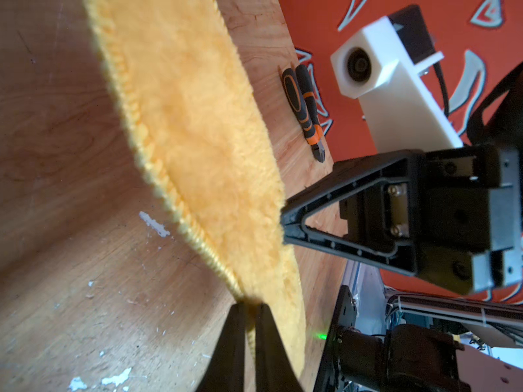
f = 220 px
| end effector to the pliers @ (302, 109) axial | 0.295 m. |
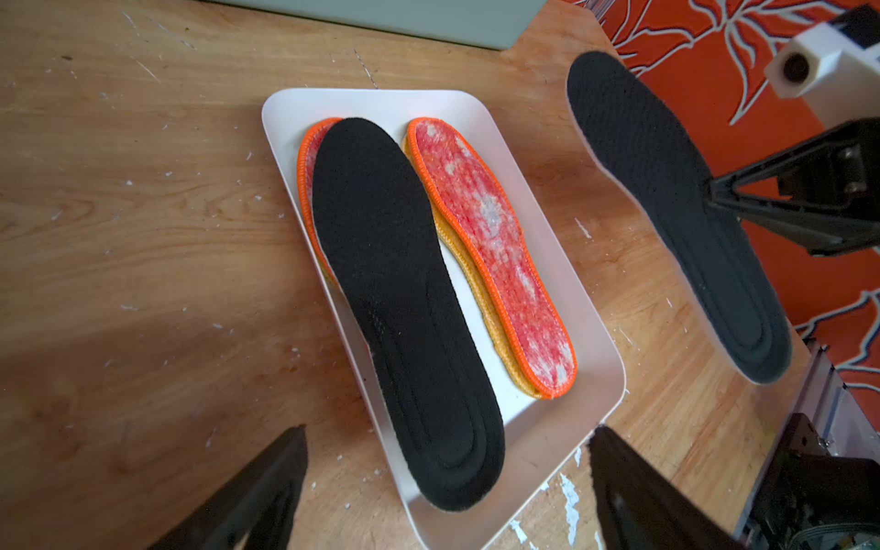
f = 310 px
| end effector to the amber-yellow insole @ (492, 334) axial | 0.126 m. |
